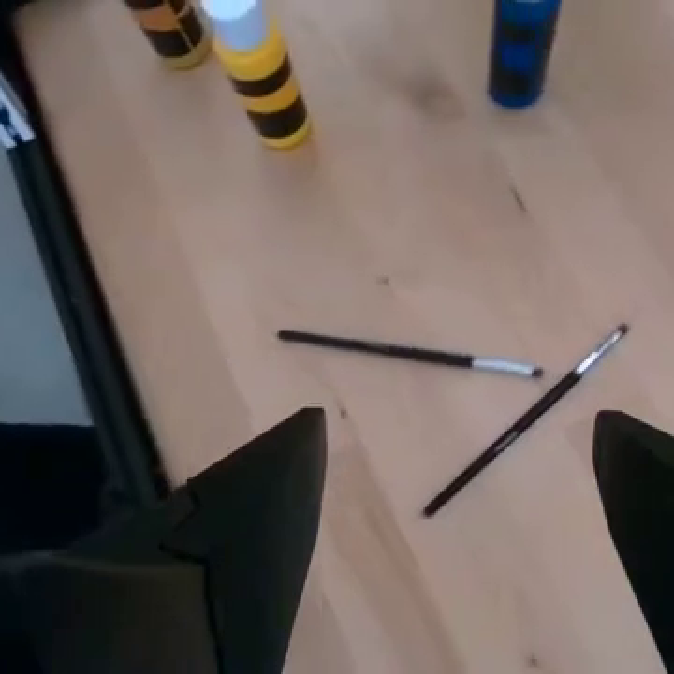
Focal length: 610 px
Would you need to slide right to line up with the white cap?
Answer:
no
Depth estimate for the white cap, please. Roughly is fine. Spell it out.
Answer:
twenty-eight centimetres
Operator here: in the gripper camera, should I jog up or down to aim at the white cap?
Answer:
up
